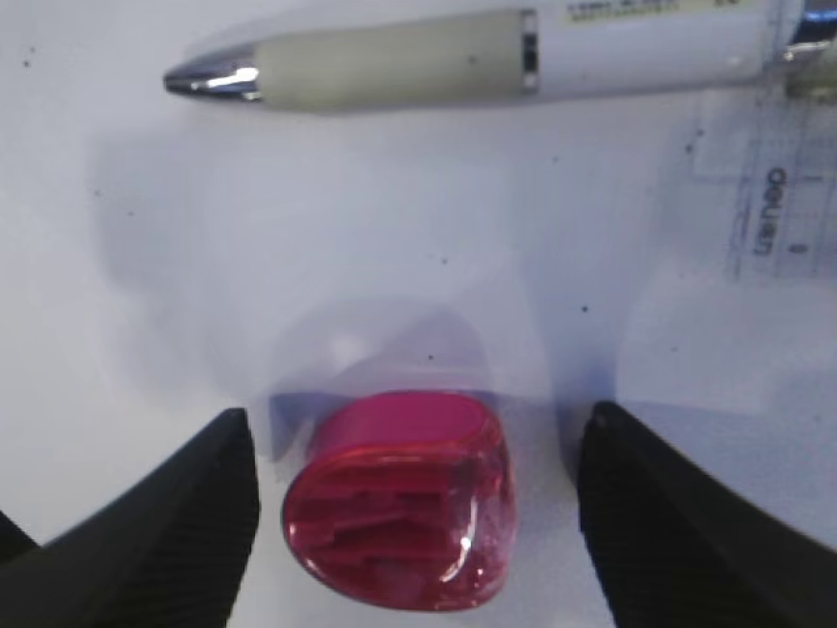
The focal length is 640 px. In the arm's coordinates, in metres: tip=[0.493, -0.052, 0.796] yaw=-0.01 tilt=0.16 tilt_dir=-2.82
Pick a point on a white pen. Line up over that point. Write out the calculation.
White pen: pixel (497, 59)
Going straight down, the gripper lands at: (414, 423)
Gap right in the picture ≈ 0.011 m
Gap up in the picture ≈ 0.066 m
Picture right, in the arm's axes = (cos(yaw), sin(yaw)) = (cos(-0.01), sin(-0.01)) = (1.000, -0.010)
Picture up, in the arm's axes = (-sin(yaw), cos(yaw)) = (0.010, 1.000)
Move = gap right × picture right + gap up × picture up = 0.011 × (1.000, -0.010) + 0.066 × (0.010, 1.000) = (0.012, 0.066) m
Goal = tip + move = (0.493, -0.052) + (0.012, 0.066) = (0.505, 0.014) m
Length of the move = √(0.012² + 0.066²) = 0.067 m
Already lined up (within 0.02 m)? 0.067 ≥ 0.02, so no
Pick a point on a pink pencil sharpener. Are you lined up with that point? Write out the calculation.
Pink pencil sharpener: pixel (400, 505)
Going straight down, the gripper lands at: (414, 423)
Gap right in the picture ≈ -0.001 m
Gap up in the picture ≈ -0.005 m
Picture right, in the arm's axes = (cos(yaw), sin(yaw)) = (cos(-0.01), sin(-0.01)) = (1.000, -0.010)
Picture up, in the arm's axes = (-sin(yaw), cos(yaw)) = (0.010, 1.000)
Move = gap right × picture right + gap up × picture up = -0.001 × (1.000, -0.010) + (-0.005) × (0.010, 1.000) = (-0.001, -0.005) m
Goal = tip + move = (0.493, -0.052) + (-0.001, -0.005) = (0.492, -0.057) m
Length of the move = √((-0.001)² + (-0.005)²) = 0.005 m
Lined up (within 0.02 m)? 0.005 < 0.02, so yes
